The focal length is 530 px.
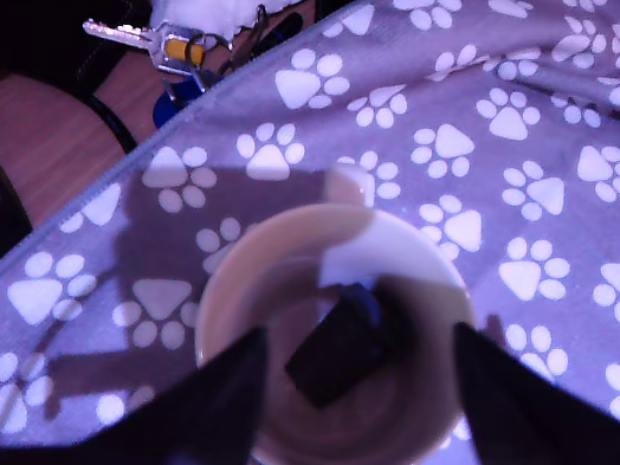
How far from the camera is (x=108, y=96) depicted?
281mm

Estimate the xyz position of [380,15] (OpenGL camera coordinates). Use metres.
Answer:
(0.033, 0.102, -0.250)

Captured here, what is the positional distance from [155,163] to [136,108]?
0.053 meters

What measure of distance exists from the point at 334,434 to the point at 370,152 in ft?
0.445

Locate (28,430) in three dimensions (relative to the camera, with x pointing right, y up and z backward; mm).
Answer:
(-105, -74, -208)

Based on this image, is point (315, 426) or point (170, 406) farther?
point (315, 426)

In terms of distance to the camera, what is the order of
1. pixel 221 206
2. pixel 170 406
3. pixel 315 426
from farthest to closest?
pixel 221 206
pixel 315 426
pixel 170 406

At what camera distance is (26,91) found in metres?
0.281

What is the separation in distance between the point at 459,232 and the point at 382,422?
0.098 meters

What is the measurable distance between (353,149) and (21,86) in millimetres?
173

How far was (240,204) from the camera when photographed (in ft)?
0.837

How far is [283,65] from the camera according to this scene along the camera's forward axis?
241 mm

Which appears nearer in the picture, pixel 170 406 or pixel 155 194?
pixel 170 406

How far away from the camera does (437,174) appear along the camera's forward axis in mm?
264

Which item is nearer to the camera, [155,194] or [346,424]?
[346,424]

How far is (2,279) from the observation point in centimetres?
22.6

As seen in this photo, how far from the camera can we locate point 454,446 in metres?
0.215

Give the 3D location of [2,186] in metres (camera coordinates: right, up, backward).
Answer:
(-0.140, 0.021, -0.252)

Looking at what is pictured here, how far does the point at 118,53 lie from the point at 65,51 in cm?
2.5

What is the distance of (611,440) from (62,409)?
0.199 meters

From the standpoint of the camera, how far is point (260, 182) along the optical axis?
0.853ft

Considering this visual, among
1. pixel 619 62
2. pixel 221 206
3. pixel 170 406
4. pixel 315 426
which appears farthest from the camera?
pixel 619 62

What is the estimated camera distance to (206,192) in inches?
9.98
